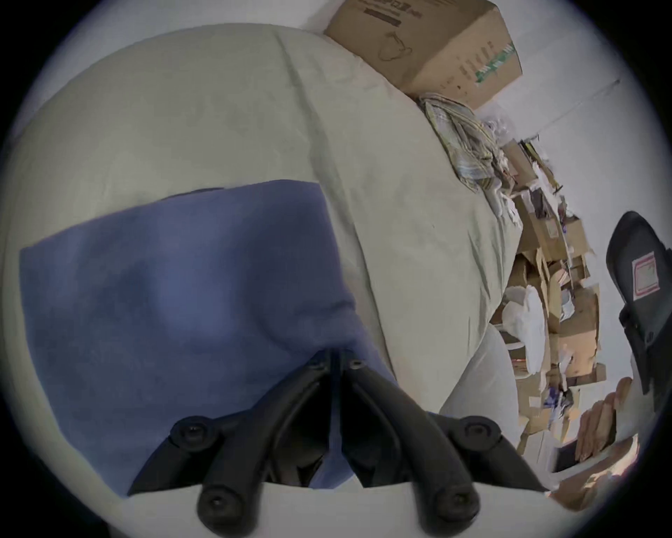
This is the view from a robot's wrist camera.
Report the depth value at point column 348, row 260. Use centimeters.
15.8
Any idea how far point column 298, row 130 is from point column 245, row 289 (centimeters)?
17.5
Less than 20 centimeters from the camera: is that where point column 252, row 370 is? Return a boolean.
True
